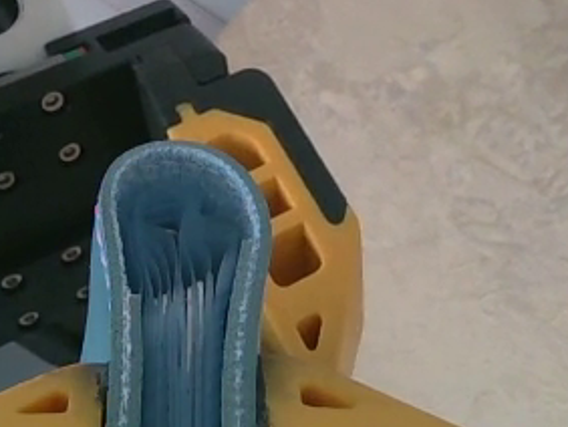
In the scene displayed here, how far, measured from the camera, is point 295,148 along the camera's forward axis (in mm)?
161

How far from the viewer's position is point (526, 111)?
0.417 m

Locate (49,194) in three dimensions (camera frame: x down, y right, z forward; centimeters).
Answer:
(-0.4, -5.4, 17.9)

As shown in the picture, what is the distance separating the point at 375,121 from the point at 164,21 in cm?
32.2

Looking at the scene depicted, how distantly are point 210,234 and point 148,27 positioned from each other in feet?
0.349

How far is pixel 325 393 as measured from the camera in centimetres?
8.6

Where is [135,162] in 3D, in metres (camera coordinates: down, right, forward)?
(-0.006, -0.017, 0.090)

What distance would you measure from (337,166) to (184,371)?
429 mm

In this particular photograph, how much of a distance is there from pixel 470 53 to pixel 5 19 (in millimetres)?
360

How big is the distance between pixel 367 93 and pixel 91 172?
0.350m

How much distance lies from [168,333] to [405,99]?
418 mm

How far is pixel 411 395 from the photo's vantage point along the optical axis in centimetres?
40.3

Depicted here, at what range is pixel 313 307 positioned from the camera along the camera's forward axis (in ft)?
0.466

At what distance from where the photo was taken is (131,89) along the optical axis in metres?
0.172

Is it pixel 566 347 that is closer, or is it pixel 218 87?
pixel 218 87

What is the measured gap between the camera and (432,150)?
45.4 centimetres

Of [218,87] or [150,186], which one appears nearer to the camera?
[150,186]

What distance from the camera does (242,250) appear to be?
0.286 feet

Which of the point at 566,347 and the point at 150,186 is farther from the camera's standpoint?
the point at 566,347

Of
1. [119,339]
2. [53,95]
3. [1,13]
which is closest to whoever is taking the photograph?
[119,339]

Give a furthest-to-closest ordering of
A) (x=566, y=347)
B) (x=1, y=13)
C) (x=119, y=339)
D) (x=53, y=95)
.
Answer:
1. (x=566, y=347)
2. (x=53, y=95)
3. (x=1, y=13)
4. (x=119, y=339)

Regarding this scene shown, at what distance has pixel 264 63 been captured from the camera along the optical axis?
0.612 m

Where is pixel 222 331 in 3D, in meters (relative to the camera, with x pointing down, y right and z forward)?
(0.012, -0.007, 0.084)
